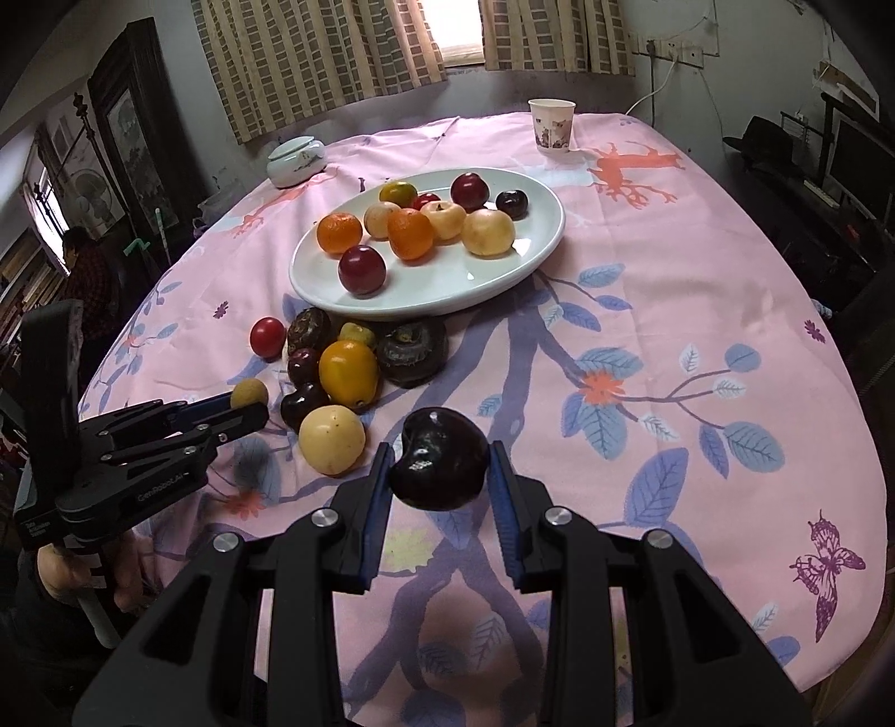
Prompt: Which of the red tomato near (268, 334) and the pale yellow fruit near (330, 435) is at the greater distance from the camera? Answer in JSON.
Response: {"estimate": "red tomato"}

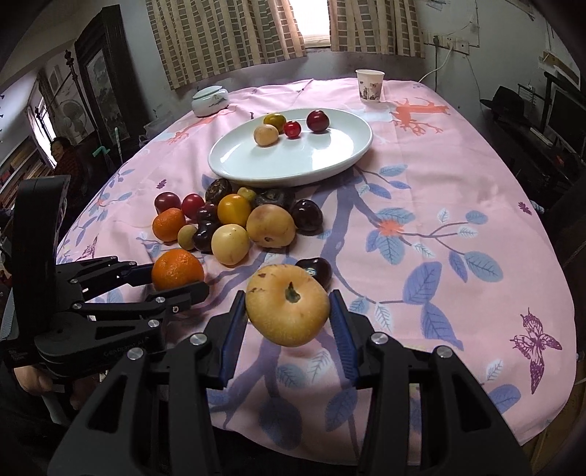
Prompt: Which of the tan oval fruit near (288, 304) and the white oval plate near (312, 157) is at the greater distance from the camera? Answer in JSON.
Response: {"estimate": "white oval plate"}

